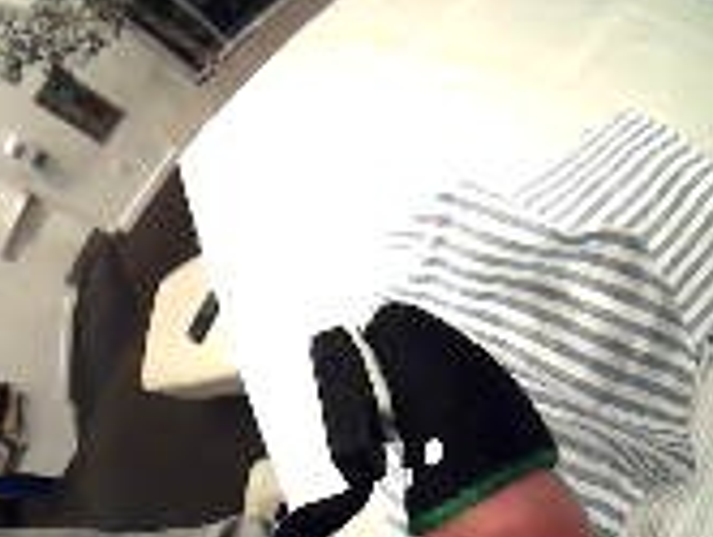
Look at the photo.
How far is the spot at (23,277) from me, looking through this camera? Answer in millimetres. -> 2555 mm
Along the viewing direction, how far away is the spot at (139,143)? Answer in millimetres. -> 2564 mm
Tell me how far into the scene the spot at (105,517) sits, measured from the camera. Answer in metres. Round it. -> 1.35 m
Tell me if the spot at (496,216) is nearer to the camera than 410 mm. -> yes
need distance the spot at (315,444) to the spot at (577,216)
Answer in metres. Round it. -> 0.25 m
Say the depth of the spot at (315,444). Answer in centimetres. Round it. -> 25 cm
